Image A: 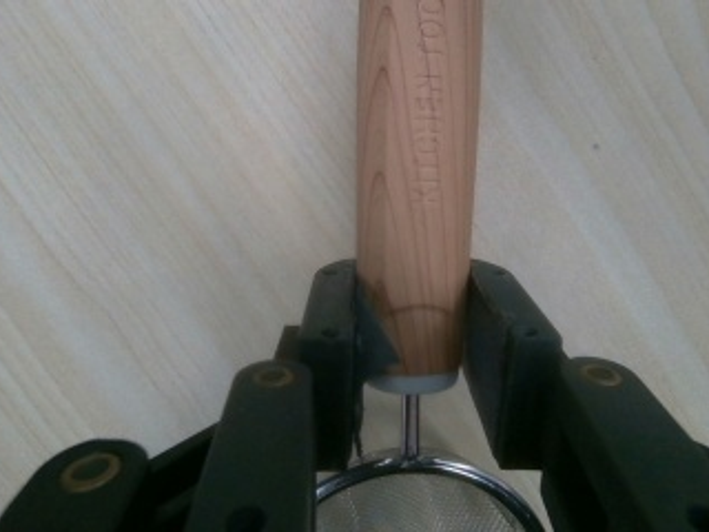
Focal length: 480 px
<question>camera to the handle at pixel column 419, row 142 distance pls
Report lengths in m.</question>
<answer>0.086 meters</answer>
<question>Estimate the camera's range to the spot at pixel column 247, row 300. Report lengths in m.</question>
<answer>0.135 meters</answer>
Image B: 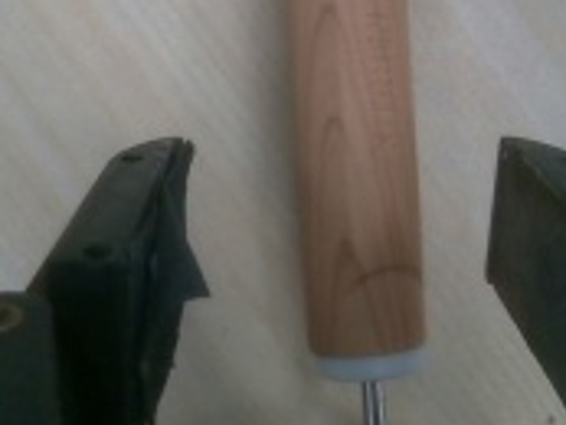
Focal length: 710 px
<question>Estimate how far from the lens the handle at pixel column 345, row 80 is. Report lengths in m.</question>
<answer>0.124 meters</answer>
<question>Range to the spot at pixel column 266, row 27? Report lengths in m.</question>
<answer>0.139 meters</answer>
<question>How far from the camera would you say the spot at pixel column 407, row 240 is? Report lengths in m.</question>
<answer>0.129 meters</answer>
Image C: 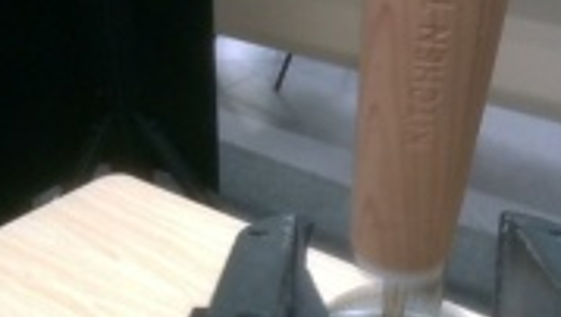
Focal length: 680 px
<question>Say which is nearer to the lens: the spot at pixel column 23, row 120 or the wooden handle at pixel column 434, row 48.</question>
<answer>the wooden handle at pixel column 434, row 48</answer>
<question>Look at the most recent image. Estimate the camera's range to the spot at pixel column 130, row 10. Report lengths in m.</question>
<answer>1.459 meters</answer>
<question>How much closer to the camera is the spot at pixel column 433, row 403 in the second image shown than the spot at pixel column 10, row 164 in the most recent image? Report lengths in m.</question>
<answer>1.261 meters</answer>
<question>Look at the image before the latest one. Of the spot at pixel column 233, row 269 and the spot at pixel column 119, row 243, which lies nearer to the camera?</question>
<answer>the spot at pixel column 119, row 243</answer>
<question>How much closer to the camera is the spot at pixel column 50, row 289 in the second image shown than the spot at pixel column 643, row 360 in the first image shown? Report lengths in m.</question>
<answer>0.067 meters</answer>
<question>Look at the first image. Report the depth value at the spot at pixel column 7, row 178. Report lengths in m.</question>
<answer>0.131 meters</answer>
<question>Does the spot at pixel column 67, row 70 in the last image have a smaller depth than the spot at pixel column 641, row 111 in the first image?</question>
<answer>no</answer>
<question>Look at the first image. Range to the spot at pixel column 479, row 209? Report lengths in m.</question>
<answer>0.134 meters</answer>
